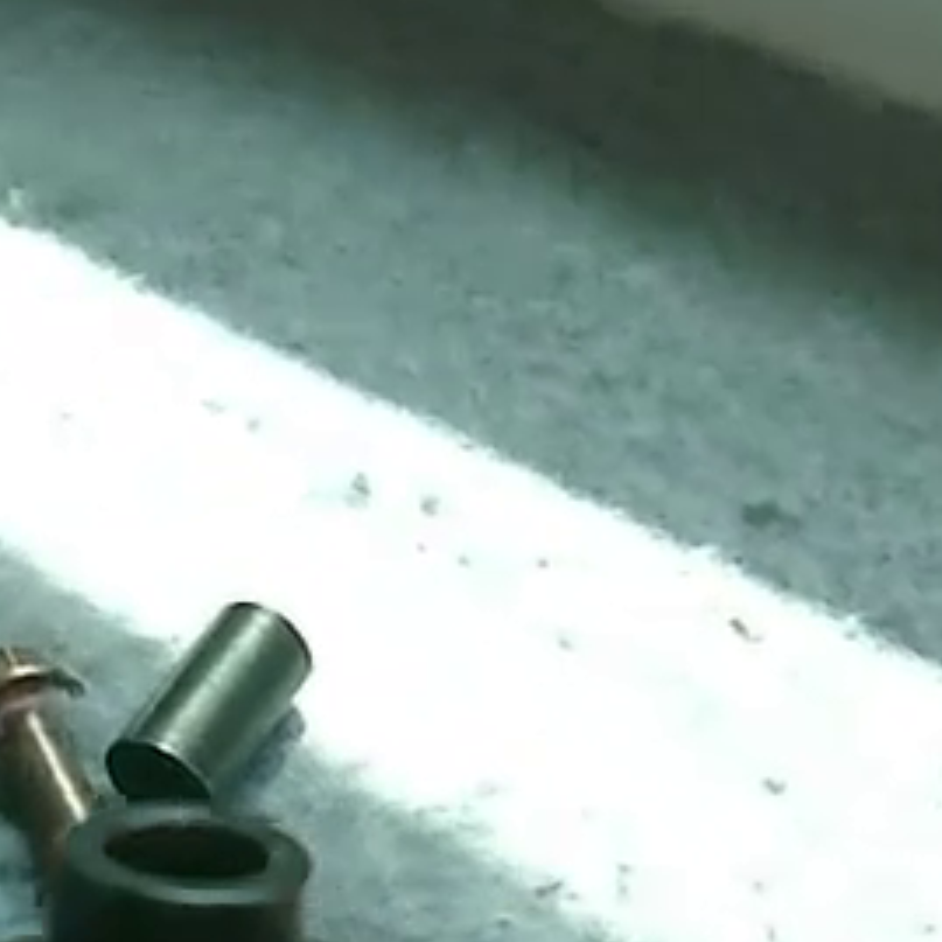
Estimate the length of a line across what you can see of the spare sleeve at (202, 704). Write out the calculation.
Actual span ≈ 1.6 cm
Endpoints: (172, 681), (257, 748)
Span in the image = √((257 − 172)² + (748 − 681)²) = 108 px
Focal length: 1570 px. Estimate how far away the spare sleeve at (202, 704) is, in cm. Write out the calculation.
Distance from the camera = focal length × actual span ÷ span in the image = 1570 × 1.6 ÷ 108 = 23.3 cm
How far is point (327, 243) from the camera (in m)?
0.343
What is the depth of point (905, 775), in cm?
25.2
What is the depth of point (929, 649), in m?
0.272
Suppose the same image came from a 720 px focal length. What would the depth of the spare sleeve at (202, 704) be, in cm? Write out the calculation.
Distance from the camera = focal length × actual span ÷ span in the image = 720 × 1.6 ÷ 108 = 10.7 cm
